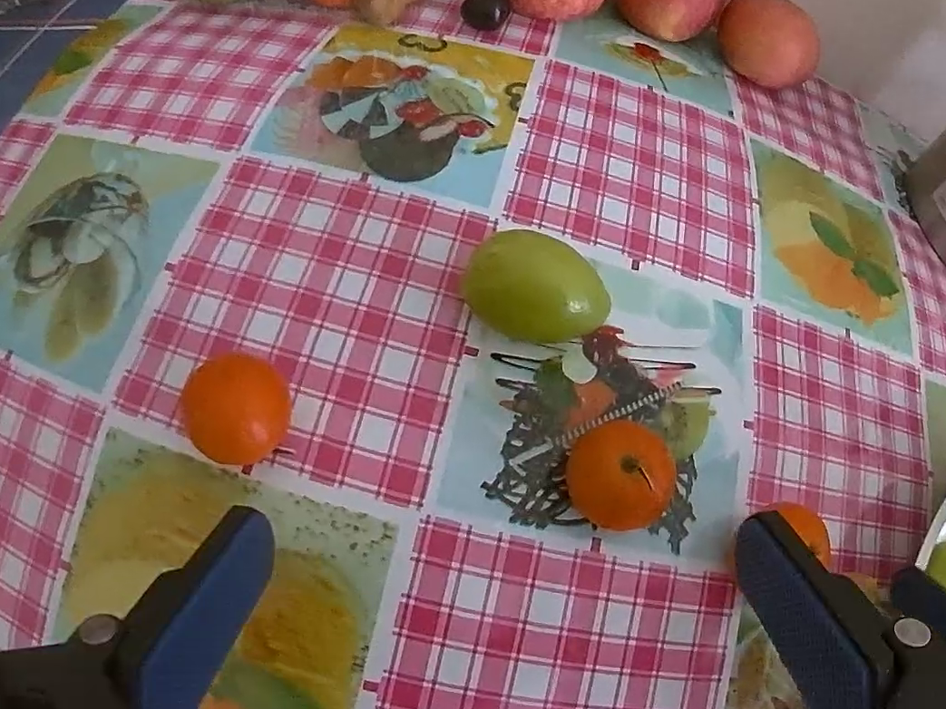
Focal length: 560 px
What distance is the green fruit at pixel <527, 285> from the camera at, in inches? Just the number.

7.3

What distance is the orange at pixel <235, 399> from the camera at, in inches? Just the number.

6.0

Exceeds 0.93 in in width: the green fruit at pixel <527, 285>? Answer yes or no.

yes

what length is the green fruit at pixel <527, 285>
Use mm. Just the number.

53

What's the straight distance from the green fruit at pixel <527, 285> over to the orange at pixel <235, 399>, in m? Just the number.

0.100

